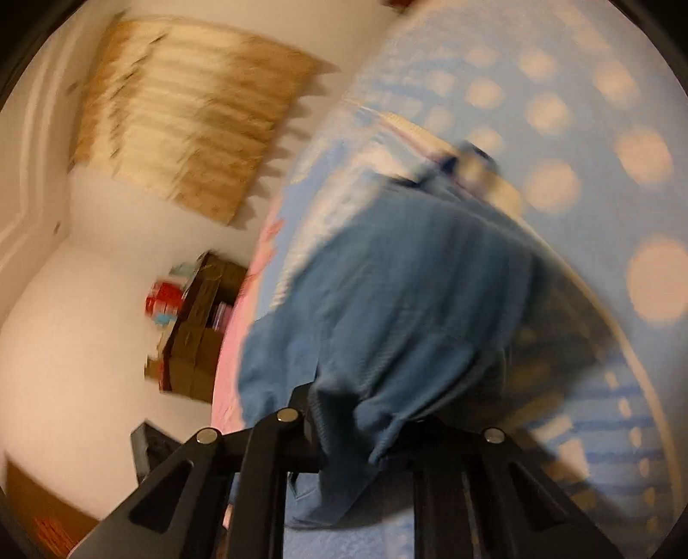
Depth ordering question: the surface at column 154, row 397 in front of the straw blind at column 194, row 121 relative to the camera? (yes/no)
no

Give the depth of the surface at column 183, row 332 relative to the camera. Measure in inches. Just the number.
60.5

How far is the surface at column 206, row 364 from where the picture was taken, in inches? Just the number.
59.7

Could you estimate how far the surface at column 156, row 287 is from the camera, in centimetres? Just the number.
195.8

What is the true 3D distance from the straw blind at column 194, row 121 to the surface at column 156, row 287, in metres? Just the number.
1.473

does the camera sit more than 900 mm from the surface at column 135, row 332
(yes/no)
yes

